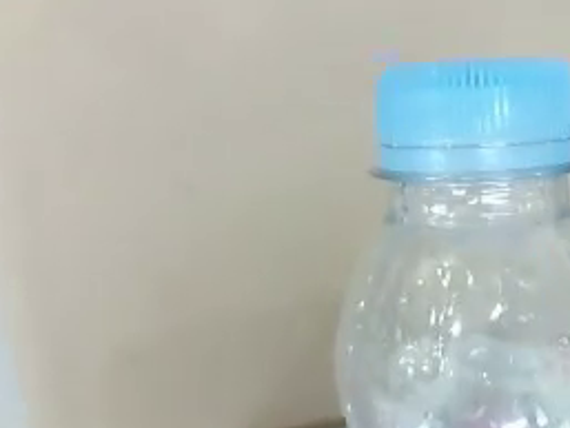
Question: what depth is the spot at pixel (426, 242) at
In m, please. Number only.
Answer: 0.103

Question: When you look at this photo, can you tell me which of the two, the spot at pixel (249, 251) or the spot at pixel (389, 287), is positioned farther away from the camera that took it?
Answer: spot at pixel (249, 251)

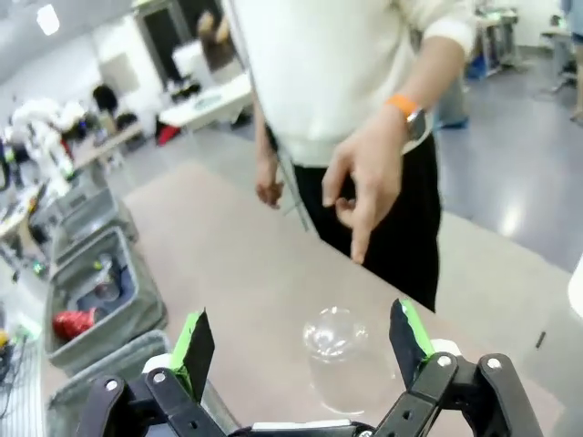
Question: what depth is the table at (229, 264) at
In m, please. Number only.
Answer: 0.579

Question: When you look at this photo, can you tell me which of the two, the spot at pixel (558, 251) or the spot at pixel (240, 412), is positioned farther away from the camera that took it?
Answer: spot at pixel (558, 251)

